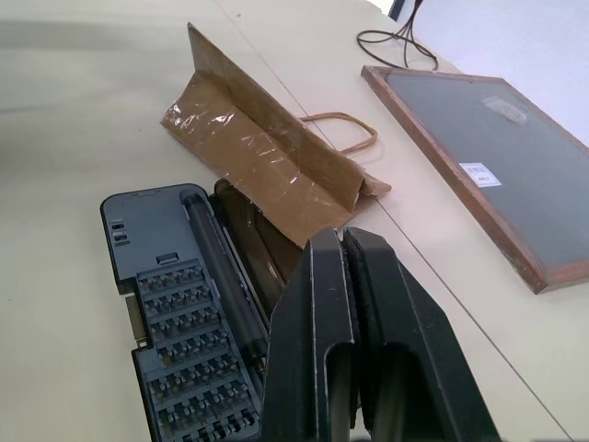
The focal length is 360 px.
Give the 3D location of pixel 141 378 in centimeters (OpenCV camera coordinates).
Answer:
(-7.9, 8.3, 19.0)

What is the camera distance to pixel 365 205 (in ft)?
1.14

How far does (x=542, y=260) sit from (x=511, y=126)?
0.885ft

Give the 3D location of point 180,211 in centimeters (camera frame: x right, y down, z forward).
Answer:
(-8.2, -0.7, 27.2)

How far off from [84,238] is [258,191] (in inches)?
5.13

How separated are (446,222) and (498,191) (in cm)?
9.0

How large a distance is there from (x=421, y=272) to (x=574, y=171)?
0.33 meters

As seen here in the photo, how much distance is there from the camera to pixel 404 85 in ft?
1.75

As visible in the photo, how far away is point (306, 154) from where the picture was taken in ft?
0.94

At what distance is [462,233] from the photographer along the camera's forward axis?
35.4 centimetres

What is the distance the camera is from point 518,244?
342 mm

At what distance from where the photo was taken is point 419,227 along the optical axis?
34.4 cm

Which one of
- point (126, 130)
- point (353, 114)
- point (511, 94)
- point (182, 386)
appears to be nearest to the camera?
point (182, 386)

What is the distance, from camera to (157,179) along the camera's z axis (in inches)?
11.83

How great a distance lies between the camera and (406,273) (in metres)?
0.07

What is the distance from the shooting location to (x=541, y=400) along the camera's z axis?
25.2cm

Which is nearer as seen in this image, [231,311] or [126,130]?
[231,311]

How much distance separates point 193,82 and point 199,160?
0.250 ft

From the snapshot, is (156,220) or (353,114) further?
(353,114)

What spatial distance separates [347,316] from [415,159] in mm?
394

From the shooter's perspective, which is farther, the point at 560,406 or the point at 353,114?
the point at 353,114

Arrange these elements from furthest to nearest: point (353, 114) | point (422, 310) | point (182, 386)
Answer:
point (353, 114), point (182, 386), point (422, 310)

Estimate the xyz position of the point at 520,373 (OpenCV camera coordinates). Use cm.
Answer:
(16.8, 11.2, 26.3)
